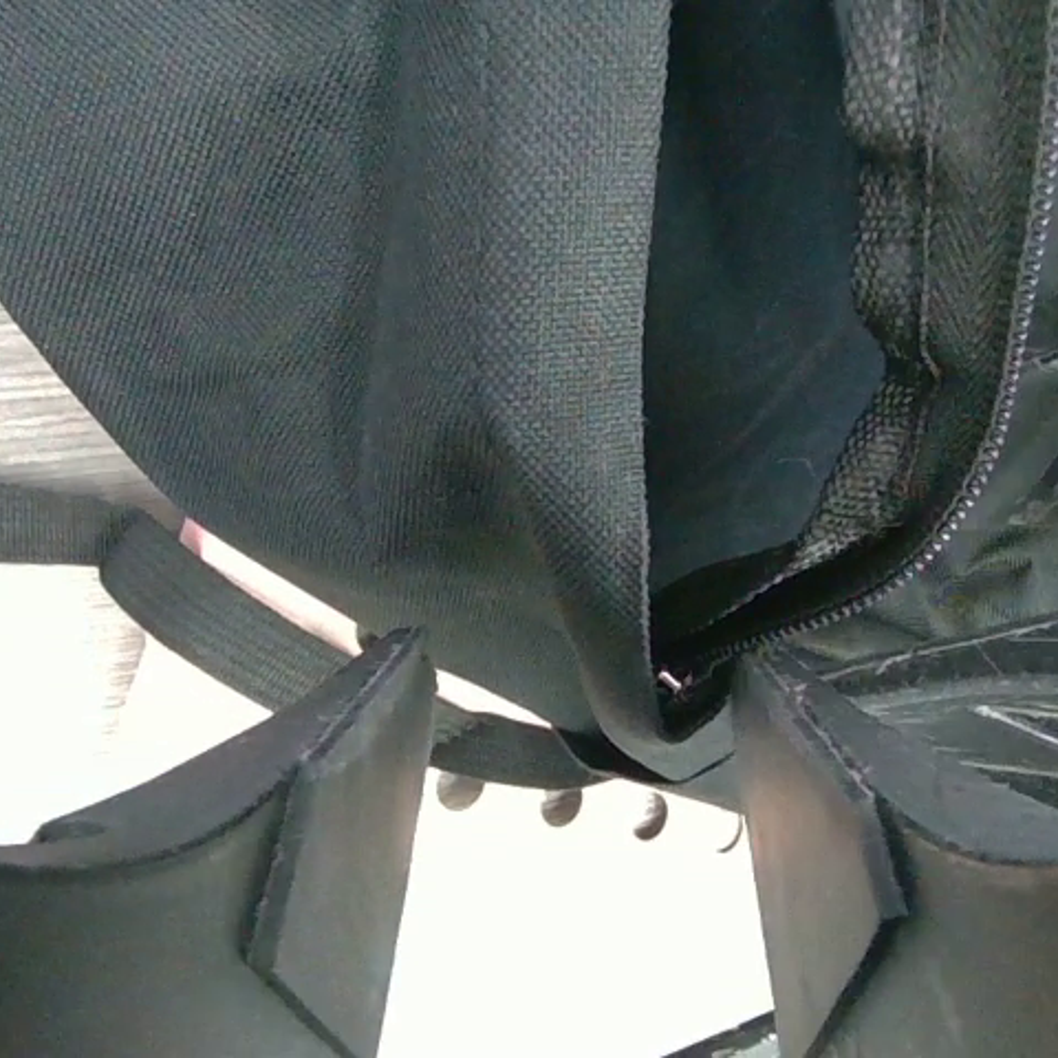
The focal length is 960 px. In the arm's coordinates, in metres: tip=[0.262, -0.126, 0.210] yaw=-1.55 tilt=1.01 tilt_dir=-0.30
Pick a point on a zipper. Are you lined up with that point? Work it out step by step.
Zipper: pixel (962, 441)
Going straight down, the gripper lands at: (574, 648)
Offset right in the image ≈ 0.036 m
Offset up in the image ≈ 0.028 m
Image right, in the arm's axes = (cos(yaw), sin(yaw)) = (cos(-1.55), sin(-1.55)) = (0.021, -1.000)
Image up, in the arm's axes = (-sin(yaw), cos(yaw)) = (1.000, 0.021)
Move = offset right × image right + offset up × image up = 0.036 × (0.021, -1.000) + 0.028 × (1.000, 0.021) = (0.029, -0.035) m
New position = tip + move = (0.262, -0.126) + (0.029, -0.035) = (0.291, -0.161) m
Distance to move = √(0.029² + (-0.035)²) = 0.045 m
Lined up (within 0.02 m)? 0.045 ≥ 0.02, so no
